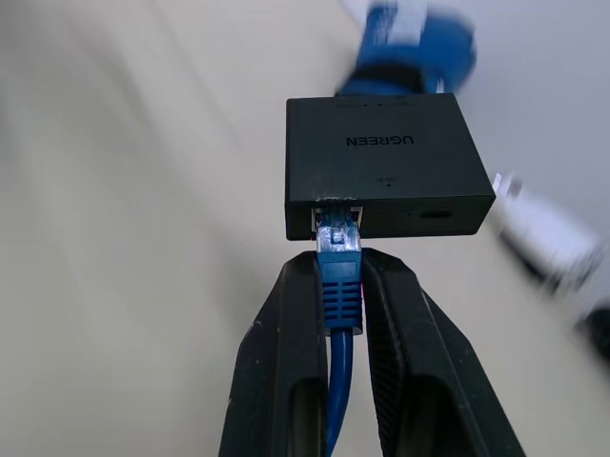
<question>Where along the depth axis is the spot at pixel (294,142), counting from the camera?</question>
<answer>104 millimetres from the camera.</answer>
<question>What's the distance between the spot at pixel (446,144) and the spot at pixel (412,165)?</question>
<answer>It comes to 13 millimetres.</answer>
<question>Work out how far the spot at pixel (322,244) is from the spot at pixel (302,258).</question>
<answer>It's about 7 millimetres.</answer>
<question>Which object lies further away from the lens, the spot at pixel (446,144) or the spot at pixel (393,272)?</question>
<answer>The spot at pixel (446,144).</answer>
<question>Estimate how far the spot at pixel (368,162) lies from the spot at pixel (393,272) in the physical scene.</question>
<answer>Roughly 34 millimetres.</answer>
